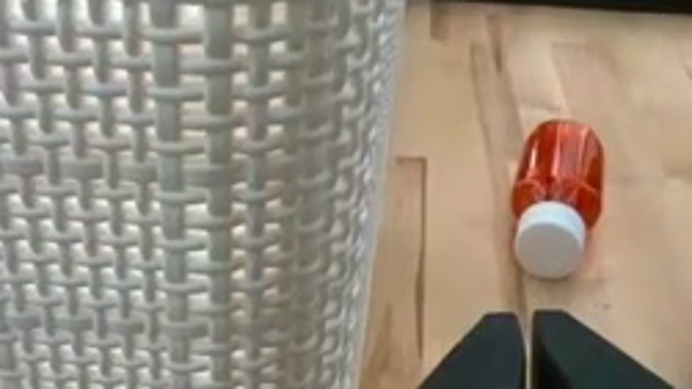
Which side edge of the image is the red bottle seen at (x=561, y=177) close to, left or right? -> right
Turned upside down by a half turn, would the image show the white cap seen at (x=547, y=230) in its left half? -> yes
Which way should the white cap seen at (x=547, y=230) slide to get farther from the centre of the photo, right or left? -> right
What sign is the red bottle seen at (x=561, y=177)'s horizontal offset from centre if leftward counts as positive, positive or negative? -> negative
